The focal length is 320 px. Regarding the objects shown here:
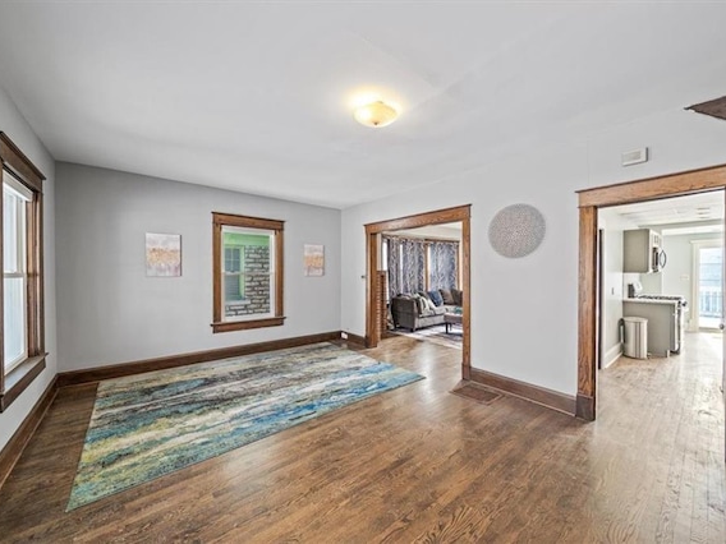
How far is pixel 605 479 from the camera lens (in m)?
2.11

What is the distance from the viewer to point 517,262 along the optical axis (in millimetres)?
3509

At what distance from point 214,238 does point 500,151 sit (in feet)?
13.1

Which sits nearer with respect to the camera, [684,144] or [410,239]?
[684,144]

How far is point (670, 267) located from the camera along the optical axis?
770cm

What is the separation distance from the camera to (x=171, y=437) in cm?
263

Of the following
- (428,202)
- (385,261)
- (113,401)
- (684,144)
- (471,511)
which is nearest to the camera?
(471,511)

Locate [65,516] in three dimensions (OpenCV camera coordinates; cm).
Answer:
(-165, 136, 178)

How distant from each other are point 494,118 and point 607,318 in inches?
146

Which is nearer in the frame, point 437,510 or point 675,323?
point 437,510

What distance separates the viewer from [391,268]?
8.25m

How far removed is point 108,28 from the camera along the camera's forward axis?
164cm

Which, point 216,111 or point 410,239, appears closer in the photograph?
point 216,111

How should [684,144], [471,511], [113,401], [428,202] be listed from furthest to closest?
[428,202] > [113,401] > [684,144] > [471,511]

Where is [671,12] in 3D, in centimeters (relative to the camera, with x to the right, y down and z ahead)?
(146, -123, 153)

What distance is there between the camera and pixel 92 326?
3.90 m

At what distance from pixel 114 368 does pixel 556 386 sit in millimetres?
5073

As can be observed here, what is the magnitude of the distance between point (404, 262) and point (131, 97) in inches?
272

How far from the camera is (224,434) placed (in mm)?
2666

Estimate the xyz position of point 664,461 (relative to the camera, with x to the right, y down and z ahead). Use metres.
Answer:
(2.12, 1.34, 2.29)

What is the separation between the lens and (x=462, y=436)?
266 centimetres

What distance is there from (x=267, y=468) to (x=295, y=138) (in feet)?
8.94

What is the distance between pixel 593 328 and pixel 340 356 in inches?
131
